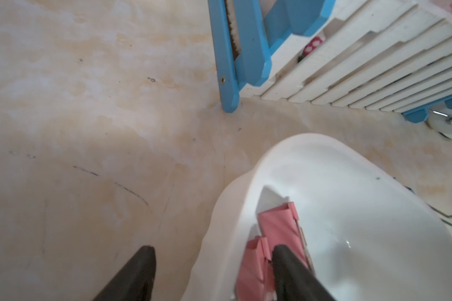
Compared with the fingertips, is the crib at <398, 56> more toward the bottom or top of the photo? The crib at <398, 56> is closer to the top edge than the fingertips.
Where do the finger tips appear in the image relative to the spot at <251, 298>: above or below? The finger tips appear above the spot at <251, 298> in the image.
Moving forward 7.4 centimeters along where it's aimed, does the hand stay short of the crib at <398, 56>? yes
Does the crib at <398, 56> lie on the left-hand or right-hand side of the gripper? Right, no doubt.
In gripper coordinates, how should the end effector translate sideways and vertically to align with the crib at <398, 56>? Move 14.0 centimeters to the right and 8.1 centimeters up.
